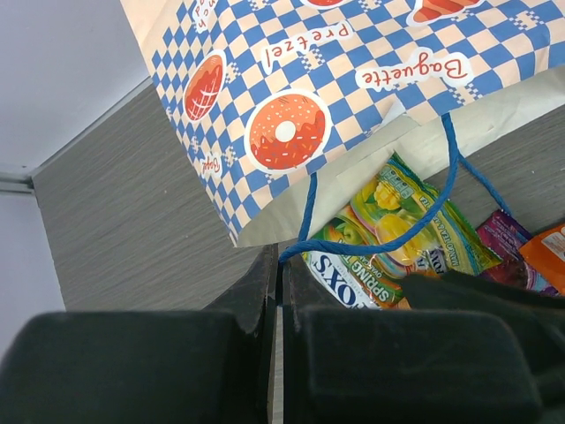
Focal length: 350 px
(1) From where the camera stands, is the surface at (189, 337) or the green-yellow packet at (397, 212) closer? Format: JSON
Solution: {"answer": "surface at (189, 337)"}
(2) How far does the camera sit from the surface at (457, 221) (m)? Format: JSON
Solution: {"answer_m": 0.31}
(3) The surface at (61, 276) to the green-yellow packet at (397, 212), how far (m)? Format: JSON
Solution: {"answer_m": 0.55}
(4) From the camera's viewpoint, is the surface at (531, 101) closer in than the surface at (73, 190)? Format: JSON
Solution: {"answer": true}
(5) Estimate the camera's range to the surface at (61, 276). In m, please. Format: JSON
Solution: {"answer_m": 0.57}
